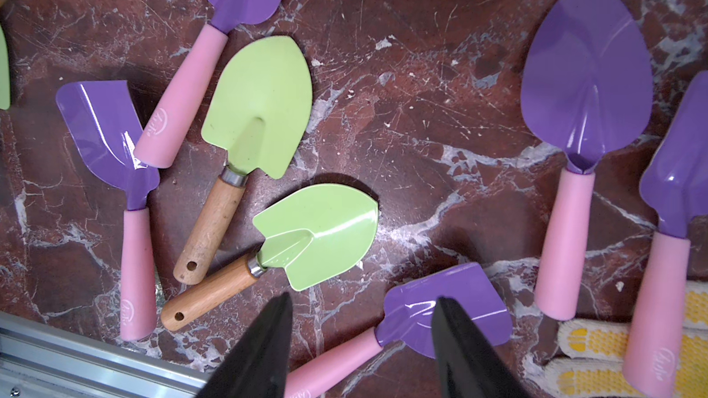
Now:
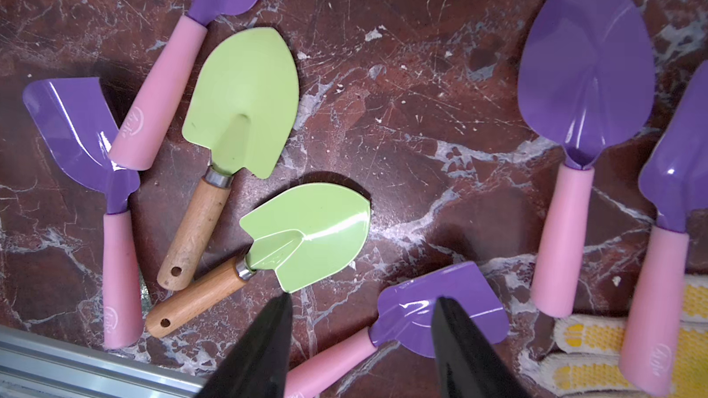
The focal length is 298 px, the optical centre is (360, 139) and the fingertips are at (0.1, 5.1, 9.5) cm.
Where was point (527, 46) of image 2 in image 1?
[530, 56]
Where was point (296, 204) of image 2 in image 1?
[307, 204]
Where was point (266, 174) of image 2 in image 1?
[279, 175]
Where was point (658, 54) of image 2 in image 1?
[657, 65]
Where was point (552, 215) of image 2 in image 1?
[555, 219]
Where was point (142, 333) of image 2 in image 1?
[155, 328]
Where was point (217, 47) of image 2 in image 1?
[236, 53]
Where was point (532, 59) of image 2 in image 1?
[535, 68]
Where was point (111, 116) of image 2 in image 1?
[136, 117]
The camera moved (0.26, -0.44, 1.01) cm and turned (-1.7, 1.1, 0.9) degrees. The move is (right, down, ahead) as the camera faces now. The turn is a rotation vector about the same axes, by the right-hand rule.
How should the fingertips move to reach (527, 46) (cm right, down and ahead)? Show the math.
In image 1: (530, 56)
Lens distortion: small
Corrected for the turn = (530, 56) rotated by (1.7, -1.1, -0.9) degrees = (523, 45)
Shift in x = 523 - 527 = -4 px, too small to triangulate
Depth: about 18.4 cm
Right of the camera: about 10.3 cm
Down from the camera: about -5.3 cm
From the fingertips = (right, down, depth) - fingertips = (10.3, -5.3, 18.4) - (0.1, 5.1, 9.5) = (10.2, -10.4, 8.9) cm
Is that point where the fingertips would close? no
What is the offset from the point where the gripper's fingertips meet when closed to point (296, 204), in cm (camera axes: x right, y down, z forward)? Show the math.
In image 1: (307, 204)
Lens distortion: small
Corrected for the turn = (307, 204) rotated by (1.7, -1.1, -0.9) degrees = (302, 196)
Shift in y = 196 - 204 = -8 px, too small to triangulate
Depth: about 22.5 cm
Right of the camera: about -4.8 cm
Down from the camera: about 4.6 cm
From the fingertips = (right, down, depth) - fingertips = (-4.8, 4.6, 22.5) - (0.1, 5.1, 9.5) = (-4.9, -0.5, 13.0) cm
Is that point where the fingertips would close? no
